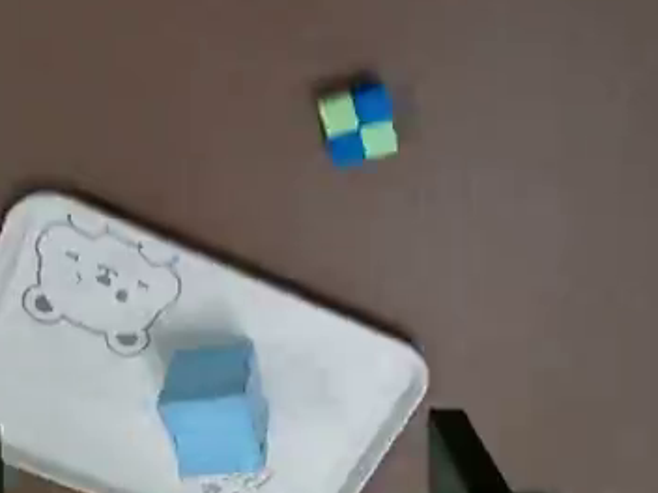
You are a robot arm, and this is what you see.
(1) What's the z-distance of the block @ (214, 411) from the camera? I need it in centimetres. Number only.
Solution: 45.7
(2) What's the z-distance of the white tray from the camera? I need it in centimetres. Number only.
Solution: 50.9
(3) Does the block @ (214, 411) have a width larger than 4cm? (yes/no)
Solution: yes
